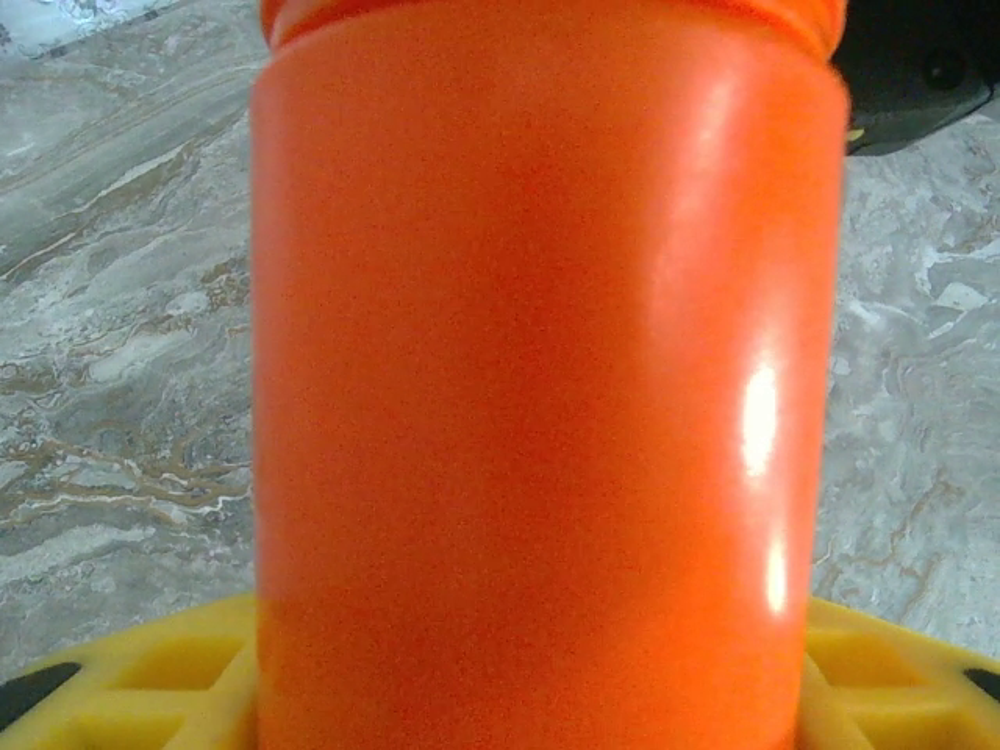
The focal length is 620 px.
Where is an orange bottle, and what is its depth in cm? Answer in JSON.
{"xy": [547, 217], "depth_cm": 4.6}
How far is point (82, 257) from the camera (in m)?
0.272
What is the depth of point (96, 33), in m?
0.364
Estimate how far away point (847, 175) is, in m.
0.398
